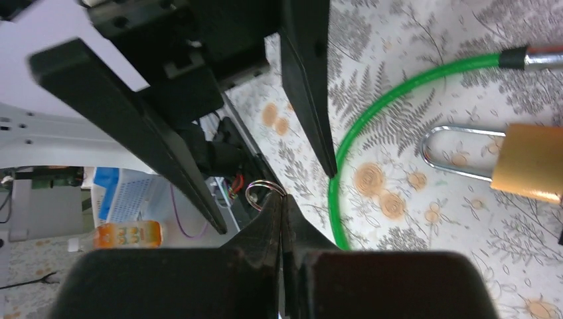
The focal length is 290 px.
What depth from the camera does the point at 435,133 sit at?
0.290 meters

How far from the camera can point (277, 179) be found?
18.46 inches

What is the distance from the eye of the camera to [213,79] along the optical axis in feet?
0.545

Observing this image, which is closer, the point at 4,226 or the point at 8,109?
the point at 8,109

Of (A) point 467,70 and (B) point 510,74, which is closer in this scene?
(B) point 510,74

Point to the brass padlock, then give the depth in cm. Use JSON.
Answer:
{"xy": [532, 163], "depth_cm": 22.1}

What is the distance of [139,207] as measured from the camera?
35.60 inches

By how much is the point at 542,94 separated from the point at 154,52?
29.0cm

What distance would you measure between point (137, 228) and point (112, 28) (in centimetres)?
72.5

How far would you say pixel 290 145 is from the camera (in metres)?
0.441

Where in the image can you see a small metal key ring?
[265,193]

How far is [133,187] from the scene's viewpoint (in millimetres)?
818

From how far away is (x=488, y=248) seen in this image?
251 millimetres

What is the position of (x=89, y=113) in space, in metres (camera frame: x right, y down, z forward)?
(-0.080, -0.020, 0.117)

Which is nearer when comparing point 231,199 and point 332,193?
point 332,193

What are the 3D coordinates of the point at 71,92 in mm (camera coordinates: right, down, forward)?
(-81, -27, 108)

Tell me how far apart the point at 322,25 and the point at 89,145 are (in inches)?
13.48

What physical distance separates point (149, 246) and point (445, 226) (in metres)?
0.698

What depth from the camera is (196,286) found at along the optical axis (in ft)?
0.104
